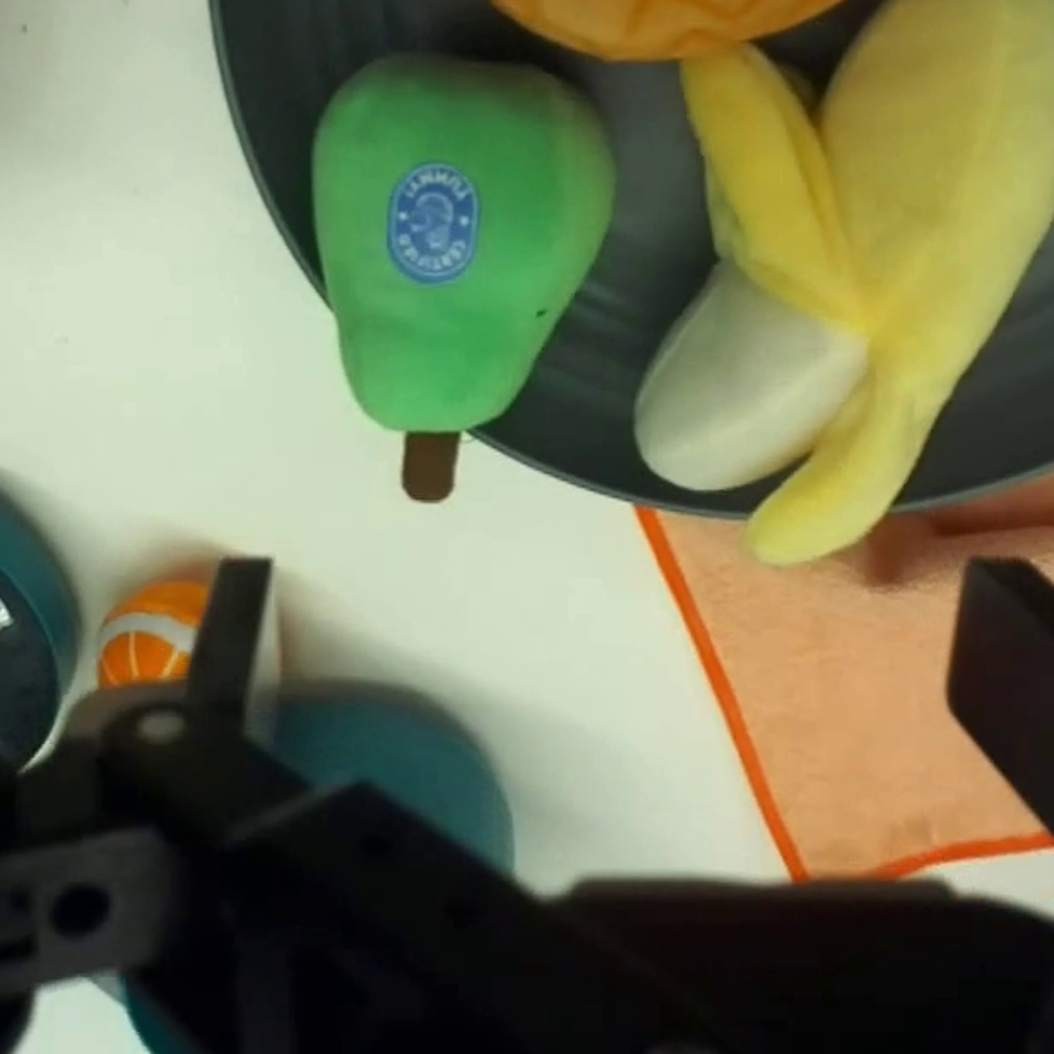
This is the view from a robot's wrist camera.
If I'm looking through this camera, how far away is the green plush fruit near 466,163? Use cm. 24.5 centimeters
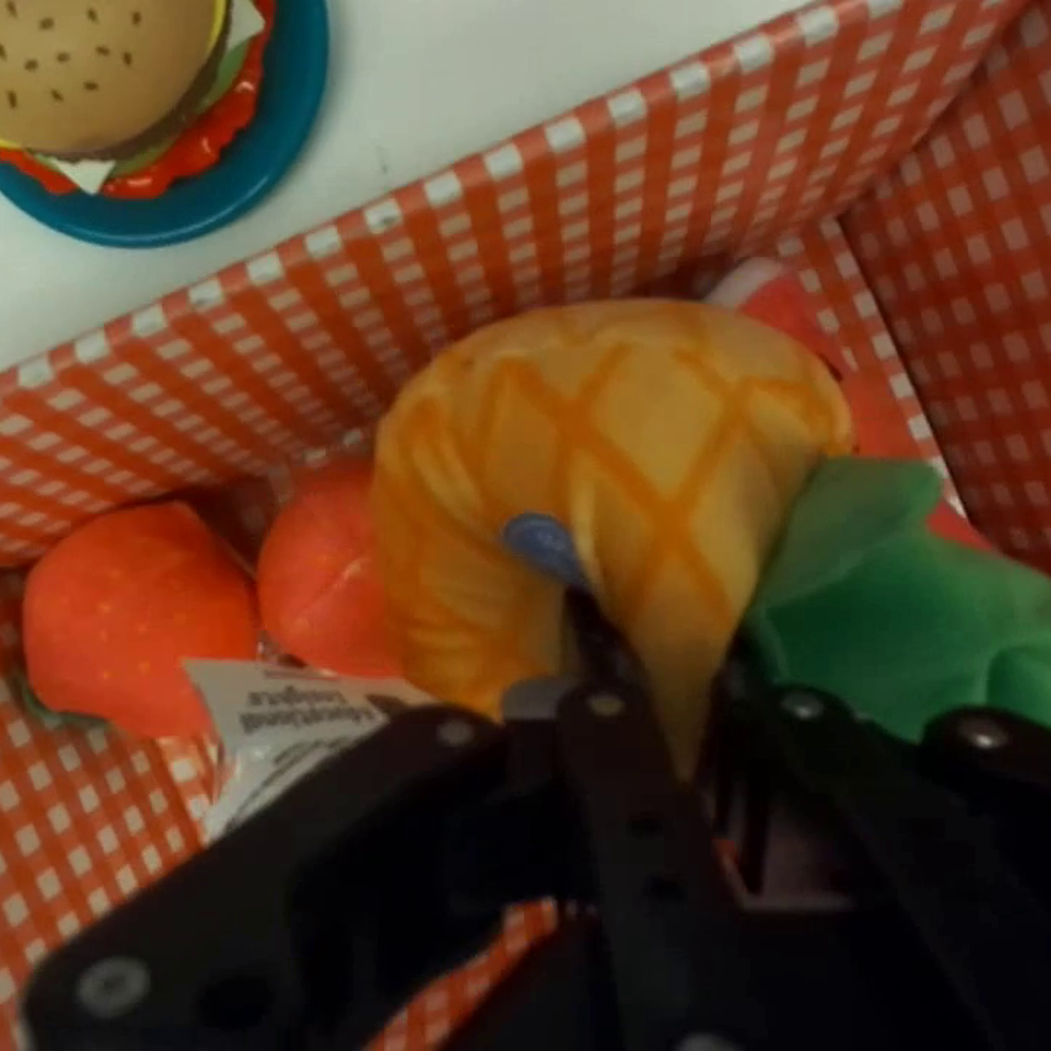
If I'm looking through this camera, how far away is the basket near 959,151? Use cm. 21.0 centimeters
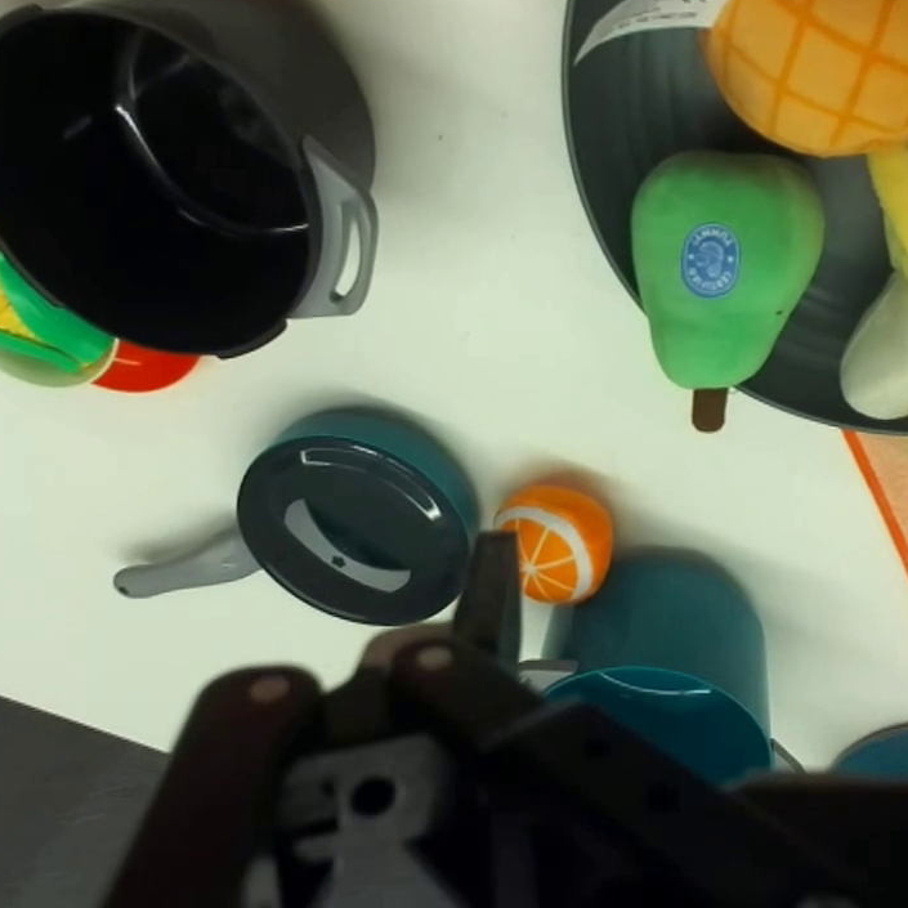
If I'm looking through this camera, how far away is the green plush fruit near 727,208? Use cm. 29.7 centimeters
